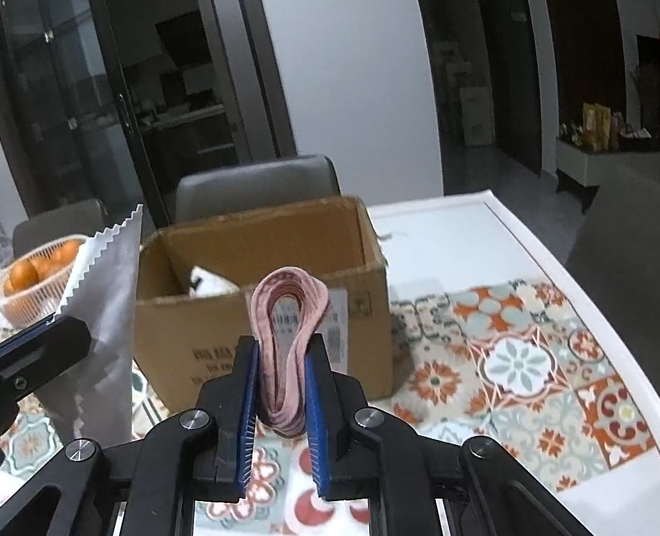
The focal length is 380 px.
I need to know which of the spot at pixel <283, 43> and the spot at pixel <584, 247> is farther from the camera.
spot at pixel <283, 43>
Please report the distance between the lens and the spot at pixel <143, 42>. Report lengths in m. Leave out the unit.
2.86
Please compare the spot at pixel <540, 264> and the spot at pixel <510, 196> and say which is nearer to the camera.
spot at pixel <540, 264>
